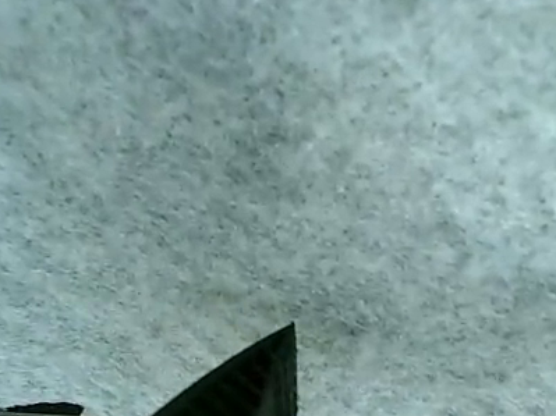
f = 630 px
The z-distance from the camera to the spot at pixel [46, 394] is 0.222 m.
In the real scene, the spot at pixel [424, 77] and the spot at pixel [369, 333] are separated by 0.069 m, point to point.
The z-distance from the camera to the spot at pixel [424, 77] is 0.097 m.
Between the spot at pixel [369, 333] and the spot at pixel [379, 412], the lens is nearest to the spot at pixel [369, 333].
Between the spot at pixel [478, 402] and the spot at pixel [261, 213], the one more in the foreground is the spot at pixel [261, 213].
